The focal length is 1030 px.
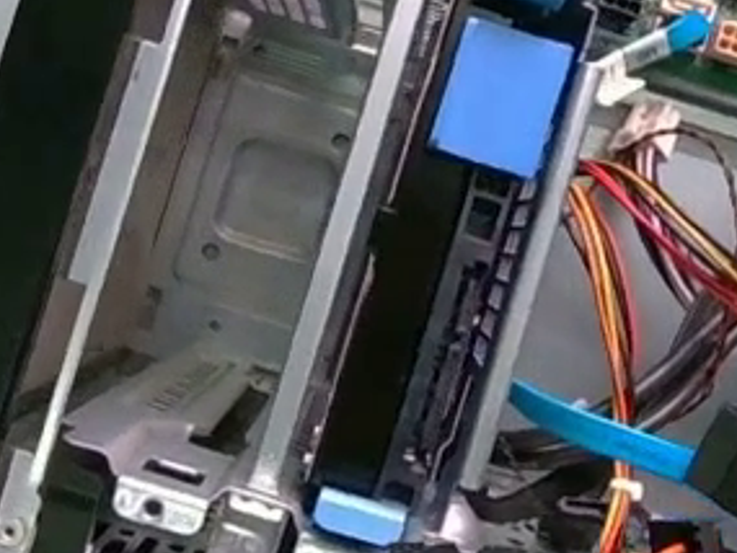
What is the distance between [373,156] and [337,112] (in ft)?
0.500

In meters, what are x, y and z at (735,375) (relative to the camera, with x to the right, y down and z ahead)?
(0.125, 0.034, 0.348)

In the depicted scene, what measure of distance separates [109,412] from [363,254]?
70 millimetres

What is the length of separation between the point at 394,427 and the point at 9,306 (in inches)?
2.89

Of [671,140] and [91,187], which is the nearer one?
[91,187]

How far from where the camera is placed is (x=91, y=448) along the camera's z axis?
0.194 metres

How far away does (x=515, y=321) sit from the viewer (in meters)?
0.202

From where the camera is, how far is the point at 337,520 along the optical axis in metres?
0.189

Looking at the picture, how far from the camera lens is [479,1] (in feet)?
0.632

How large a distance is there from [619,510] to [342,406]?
10.2 centimetres

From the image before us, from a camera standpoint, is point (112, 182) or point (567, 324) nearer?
point (112, 182)

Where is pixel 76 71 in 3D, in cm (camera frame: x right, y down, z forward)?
(-5.0, -3.5, 17.5)

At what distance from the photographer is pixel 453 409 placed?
0.659 feet

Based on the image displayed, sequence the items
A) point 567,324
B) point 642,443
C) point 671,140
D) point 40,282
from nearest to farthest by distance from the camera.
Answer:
point 40,282 < point 642,443 < point 671,140 < point 567,324

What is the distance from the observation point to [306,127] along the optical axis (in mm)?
344

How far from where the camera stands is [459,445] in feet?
0.663

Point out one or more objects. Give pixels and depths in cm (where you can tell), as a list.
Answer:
- blue data cable (678, 458)
- disk (433, 342): 19.6 cm
- black case wall (58, 210): 17.6 cm
- drive cage (187, 342): 34.7 cm

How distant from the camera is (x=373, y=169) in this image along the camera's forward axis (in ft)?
0.652
